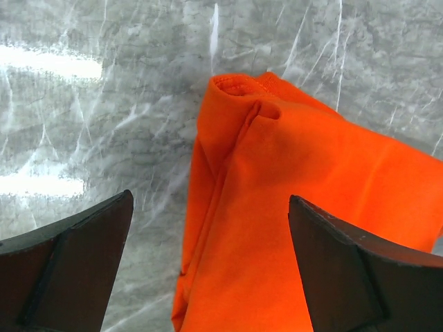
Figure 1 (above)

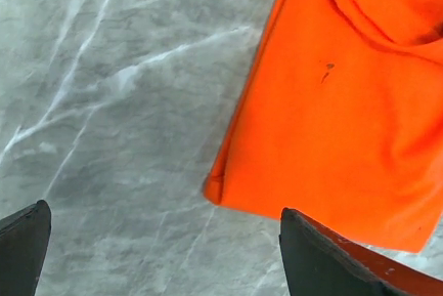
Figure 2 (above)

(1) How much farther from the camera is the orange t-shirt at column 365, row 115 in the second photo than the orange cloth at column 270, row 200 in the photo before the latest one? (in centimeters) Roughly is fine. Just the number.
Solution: 7
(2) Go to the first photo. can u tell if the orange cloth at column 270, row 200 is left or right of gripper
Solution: right
